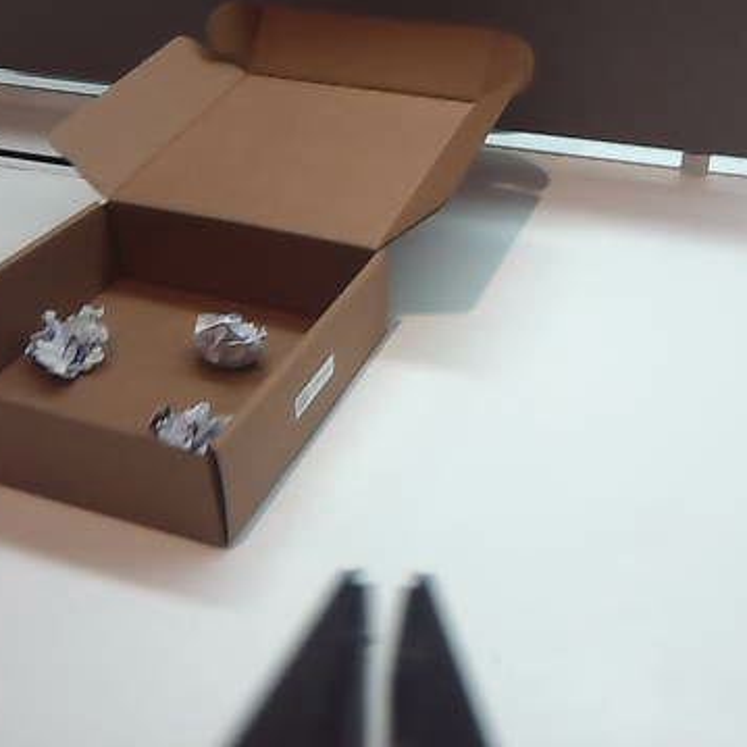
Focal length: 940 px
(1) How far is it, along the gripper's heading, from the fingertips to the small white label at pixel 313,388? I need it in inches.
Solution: Approximately 12.7 in.
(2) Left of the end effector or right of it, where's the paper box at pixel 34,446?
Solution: Left.
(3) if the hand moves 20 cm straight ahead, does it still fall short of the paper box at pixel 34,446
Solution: Yes.
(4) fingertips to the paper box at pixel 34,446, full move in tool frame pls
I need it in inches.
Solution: 8.3 in left, 9.4 in down, 10.7 in forward.
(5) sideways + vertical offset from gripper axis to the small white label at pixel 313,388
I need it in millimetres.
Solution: 86 mm left, 245 mm down.
